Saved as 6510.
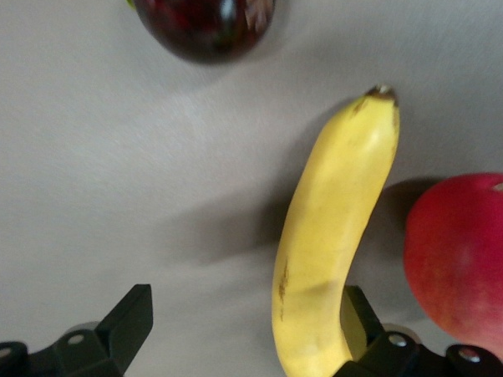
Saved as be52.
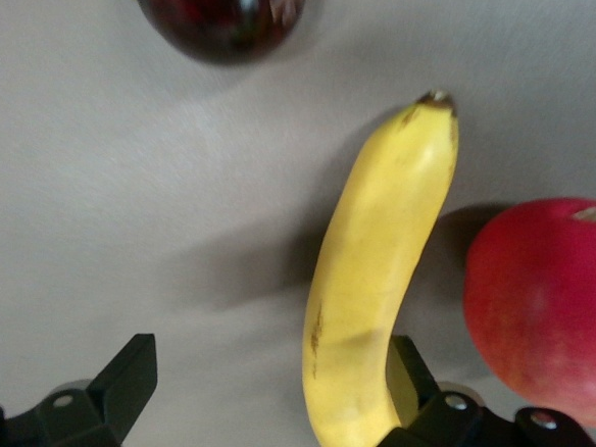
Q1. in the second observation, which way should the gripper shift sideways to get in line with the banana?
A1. right

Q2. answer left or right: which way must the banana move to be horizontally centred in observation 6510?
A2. left

